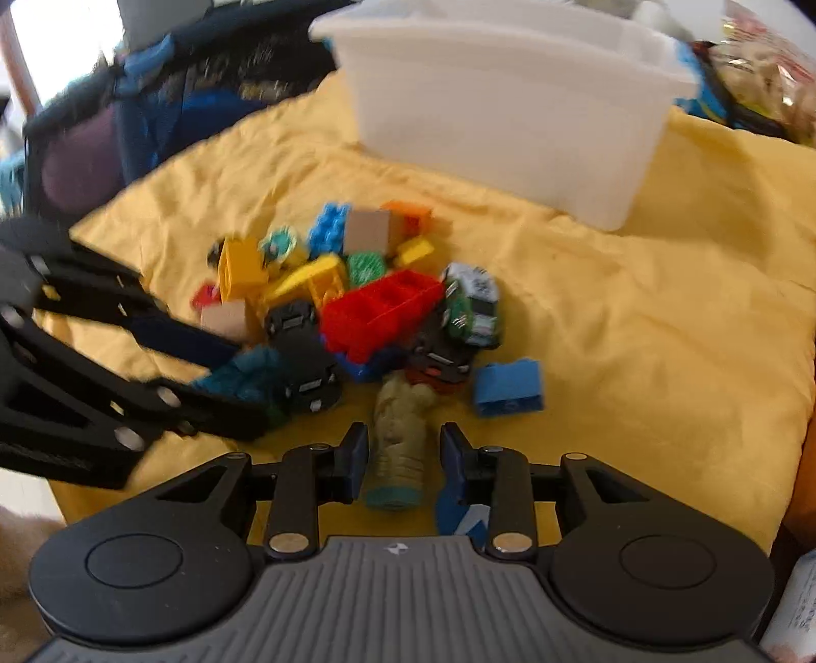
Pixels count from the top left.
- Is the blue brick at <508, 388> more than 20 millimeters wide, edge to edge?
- yes
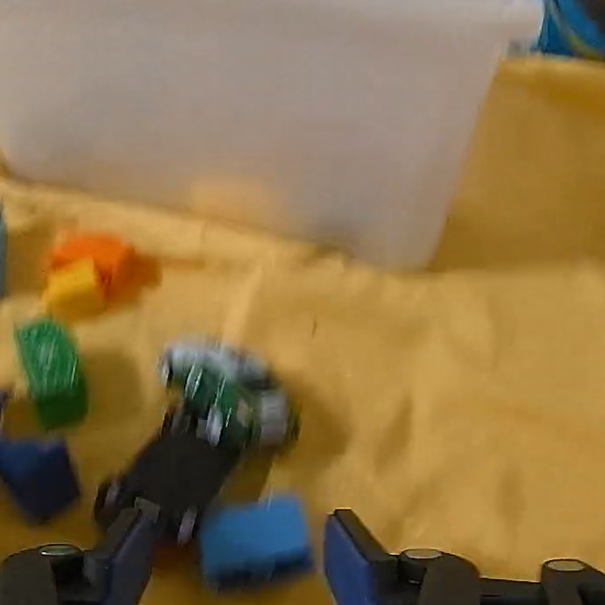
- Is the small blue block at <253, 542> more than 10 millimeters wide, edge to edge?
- yes
